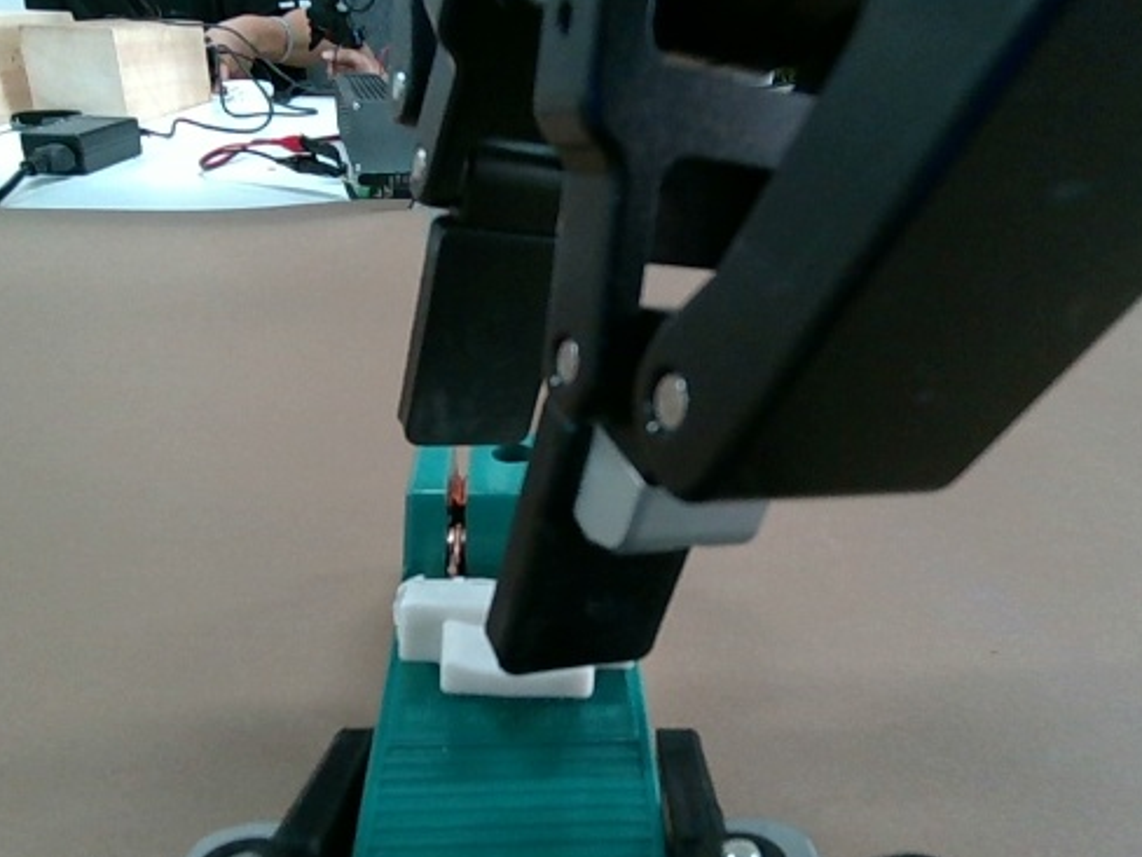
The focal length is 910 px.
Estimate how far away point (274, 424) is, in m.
0.298
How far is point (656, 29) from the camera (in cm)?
9.3
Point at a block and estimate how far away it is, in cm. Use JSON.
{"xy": [111, 66], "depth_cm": 89.7}
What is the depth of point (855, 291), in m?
0.072
